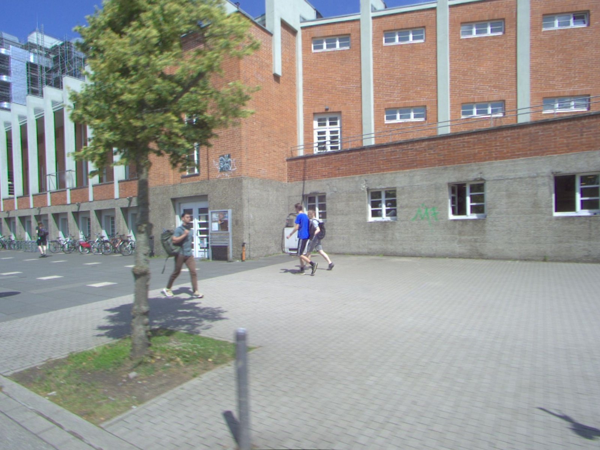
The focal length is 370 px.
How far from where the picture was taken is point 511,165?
11.6 meters

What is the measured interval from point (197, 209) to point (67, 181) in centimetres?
2149

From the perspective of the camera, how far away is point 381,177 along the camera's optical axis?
13.9m

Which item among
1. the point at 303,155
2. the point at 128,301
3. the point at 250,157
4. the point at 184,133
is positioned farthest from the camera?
the point at 303,155

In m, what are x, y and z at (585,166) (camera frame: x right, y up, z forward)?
(8.12, 1.60, 10.64)

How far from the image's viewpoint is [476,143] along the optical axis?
40.0ft

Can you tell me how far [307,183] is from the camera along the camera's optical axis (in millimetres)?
15695

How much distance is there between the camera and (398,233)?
44.6ft

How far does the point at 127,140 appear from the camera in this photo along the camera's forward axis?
391cm

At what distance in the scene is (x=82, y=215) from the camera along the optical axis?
25374 mm

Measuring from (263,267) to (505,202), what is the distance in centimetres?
787

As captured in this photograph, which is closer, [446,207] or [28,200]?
[446,207]

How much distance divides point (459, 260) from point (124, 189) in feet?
60.8

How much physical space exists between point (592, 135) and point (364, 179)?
6.91 metres

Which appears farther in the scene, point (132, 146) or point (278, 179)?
point (278, 179)

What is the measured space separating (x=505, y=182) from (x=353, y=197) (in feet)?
17.1

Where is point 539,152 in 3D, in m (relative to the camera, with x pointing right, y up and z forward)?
(7.21, 2.11, 11.23)

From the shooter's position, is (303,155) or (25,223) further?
(25,223)

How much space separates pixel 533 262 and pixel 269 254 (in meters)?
9.14

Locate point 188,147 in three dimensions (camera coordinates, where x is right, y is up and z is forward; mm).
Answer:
(-1218, 806, 4012)

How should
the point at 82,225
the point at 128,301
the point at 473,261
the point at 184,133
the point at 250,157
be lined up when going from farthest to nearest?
the point at 82,225 > the point at 250,157 > the point at 473,261 > the point at 128,301 > the point at 184,133

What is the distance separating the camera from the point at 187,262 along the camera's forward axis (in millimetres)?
7523

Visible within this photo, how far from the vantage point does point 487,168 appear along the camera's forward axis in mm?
11991
